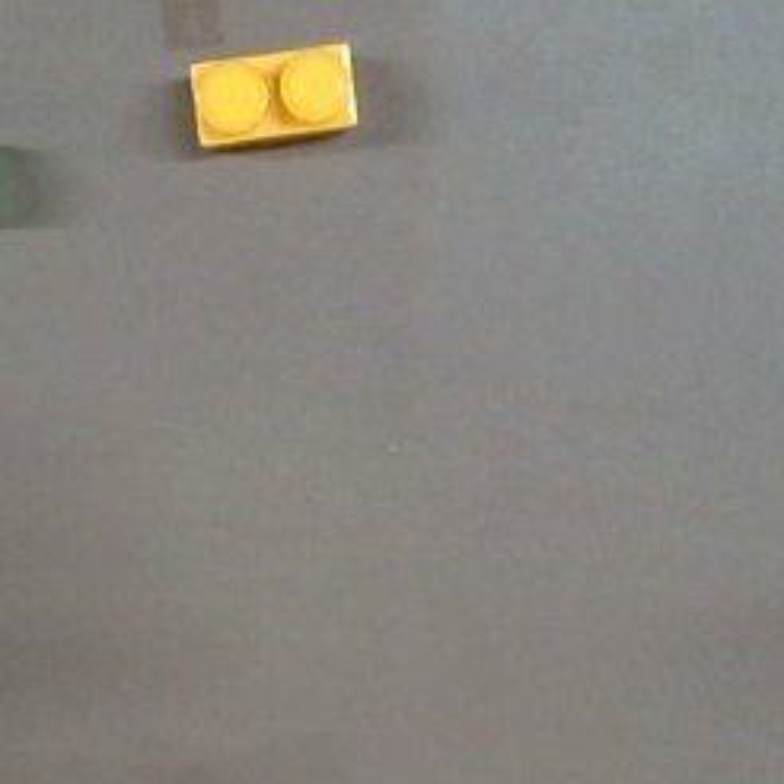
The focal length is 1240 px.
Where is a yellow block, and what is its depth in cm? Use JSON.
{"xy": [288, 94], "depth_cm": 47.3}
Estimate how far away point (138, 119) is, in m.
0.515
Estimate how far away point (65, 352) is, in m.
0.535
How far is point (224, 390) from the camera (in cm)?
53.9
